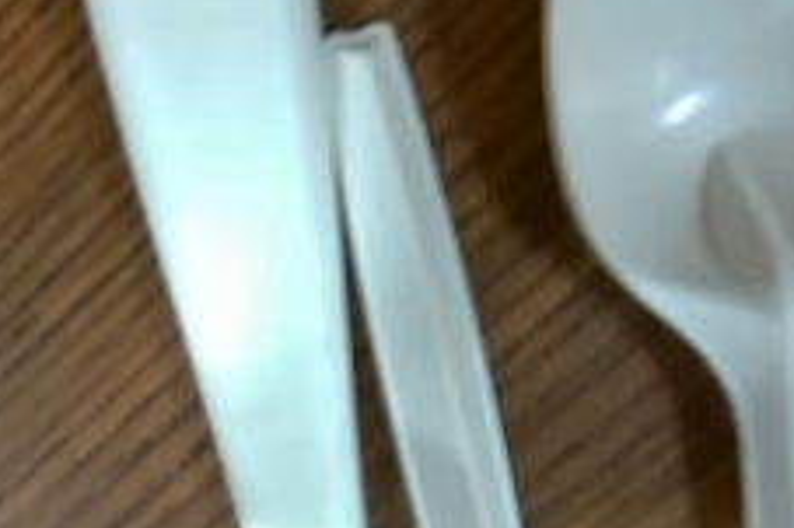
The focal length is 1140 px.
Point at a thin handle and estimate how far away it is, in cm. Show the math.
Pixel: (428, 365)
Opposite edges: (382, 393), (487, 368)
Apparent span = √((487 - 382)² + (393 - 368)²) = 108 px
Physical span ≈ 1.1 cm
Depth = focal length · physical span / apparent span = 1140 · 1.1 / 108 = 11.6 cm
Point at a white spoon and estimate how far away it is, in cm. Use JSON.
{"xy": [753, 15], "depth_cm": 10.7}
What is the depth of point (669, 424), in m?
0.126
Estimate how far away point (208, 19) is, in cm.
10.6
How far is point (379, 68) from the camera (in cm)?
11.4
